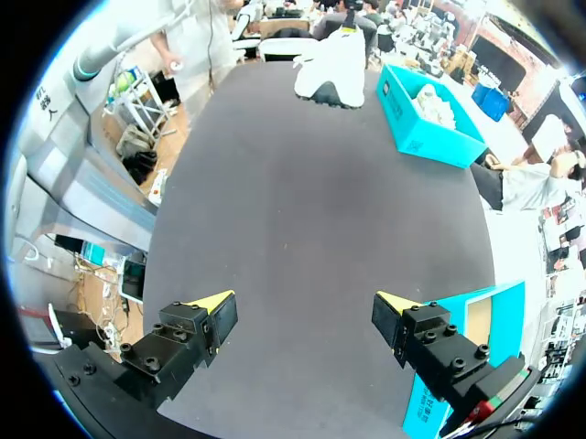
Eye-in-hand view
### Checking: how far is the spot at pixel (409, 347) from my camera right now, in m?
I'd say 0.06 metres.

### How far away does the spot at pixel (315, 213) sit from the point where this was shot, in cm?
Somewhere near 41 centimetres.

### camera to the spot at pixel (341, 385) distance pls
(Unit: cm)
Maybe 28 centimetres.

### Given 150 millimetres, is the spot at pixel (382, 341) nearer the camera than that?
No

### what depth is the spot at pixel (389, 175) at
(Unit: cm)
It's about 45 centimetres away.

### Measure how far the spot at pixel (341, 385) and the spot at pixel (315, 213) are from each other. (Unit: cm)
Estimated: 37 centimetres.

